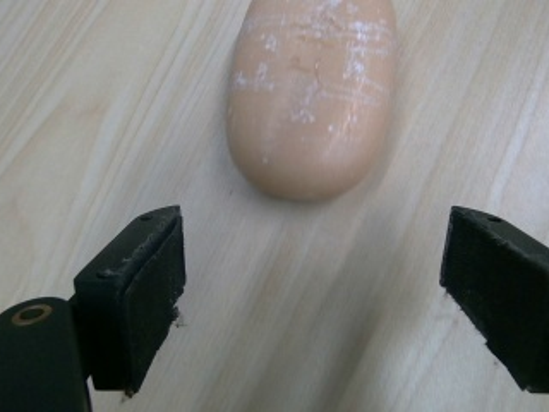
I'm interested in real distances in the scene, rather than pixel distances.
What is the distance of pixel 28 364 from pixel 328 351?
0.328 ft

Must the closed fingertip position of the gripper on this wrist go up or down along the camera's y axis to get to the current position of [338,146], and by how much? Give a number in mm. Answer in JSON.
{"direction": "up", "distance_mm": 25}

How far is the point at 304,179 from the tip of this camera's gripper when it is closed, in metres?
0.018

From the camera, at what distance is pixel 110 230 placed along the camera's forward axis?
148 mm

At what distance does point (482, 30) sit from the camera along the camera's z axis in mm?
146

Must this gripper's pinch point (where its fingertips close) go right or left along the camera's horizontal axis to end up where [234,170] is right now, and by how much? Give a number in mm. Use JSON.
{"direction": "left", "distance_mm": 28}

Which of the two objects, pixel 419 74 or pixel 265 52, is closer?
pixel 265 52

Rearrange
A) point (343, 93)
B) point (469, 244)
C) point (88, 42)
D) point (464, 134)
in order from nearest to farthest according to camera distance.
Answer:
1. point (469, 244)
2. point (343, 93)
3. point (464, 134)
4. point (88, 42)

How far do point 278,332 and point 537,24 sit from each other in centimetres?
15.6

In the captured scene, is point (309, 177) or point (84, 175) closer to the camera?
point (309, 177)

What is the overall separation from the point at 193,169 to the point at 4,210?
8.1cm

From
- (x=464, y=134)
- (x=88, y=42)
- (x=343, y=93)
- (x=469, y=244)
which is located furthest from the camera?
(x=88, y=42)

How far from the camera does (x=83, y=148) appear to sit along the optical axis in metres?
0.155

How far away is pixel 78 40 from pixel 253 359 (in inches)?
6.07

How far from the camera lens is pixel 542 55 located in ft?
0.465

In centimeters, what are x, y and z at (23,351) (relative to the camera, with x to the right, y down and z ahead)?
(-3.8, 2.2, 5.6)

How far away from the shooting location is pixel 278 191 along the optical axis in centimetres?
12.6

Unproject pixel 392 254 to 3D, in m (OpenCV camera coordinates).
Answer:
(0.043, 0.018, 0.135)

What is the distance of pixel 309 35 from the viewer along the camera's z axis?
12.4cm

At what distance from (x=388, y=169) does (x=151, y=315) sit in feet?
0.330

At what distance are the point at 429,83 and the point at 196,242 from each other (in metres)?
0.110

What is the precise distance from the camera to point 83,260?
0.481 feet

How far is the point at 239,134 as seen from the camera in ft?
0.411

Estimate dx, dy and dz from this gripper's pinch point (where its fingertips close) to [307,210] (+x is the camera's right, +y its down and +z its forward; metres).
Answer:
(0.000, -0.005, 0.029)

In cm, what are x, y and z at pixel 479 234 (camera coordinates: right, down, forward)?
(4.6, 0.6, 8.2)

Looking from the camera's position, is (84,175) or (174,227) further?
(84,175)

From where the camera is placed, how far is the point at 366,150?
12.2cm
